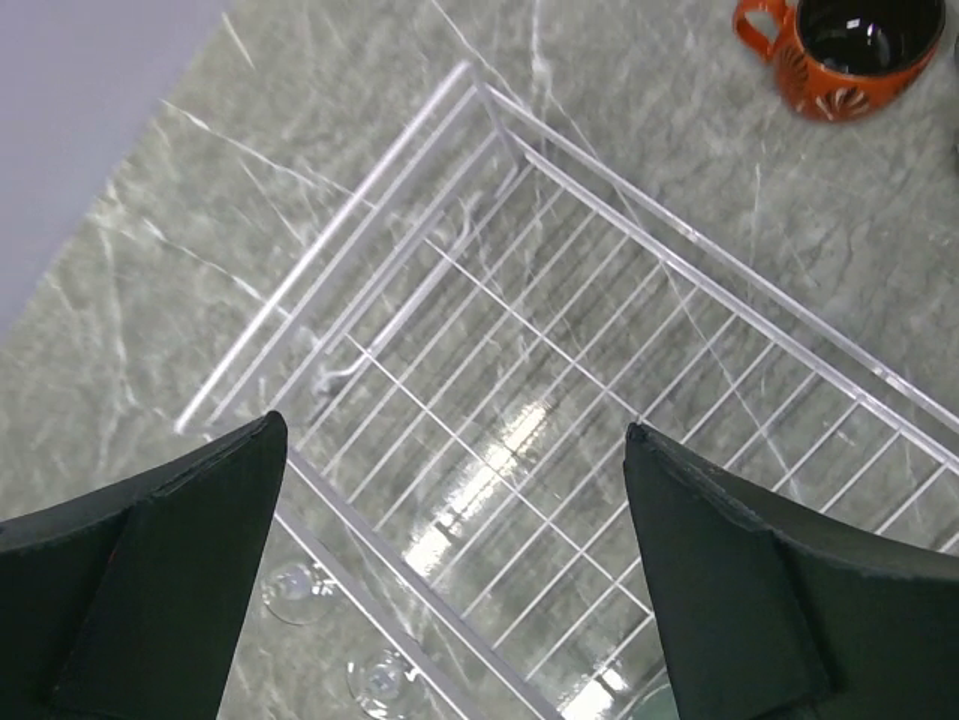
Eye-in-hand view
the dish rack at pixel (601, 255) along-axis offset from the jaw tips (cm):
23.6
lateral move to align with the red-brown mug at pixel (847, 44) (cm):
right 23.4
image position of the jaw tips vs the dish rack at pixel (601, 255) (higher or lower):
lower
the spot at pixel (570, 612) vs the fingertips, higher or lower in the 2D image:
lower
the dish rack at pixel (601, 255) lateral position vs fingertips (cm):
right 8.9
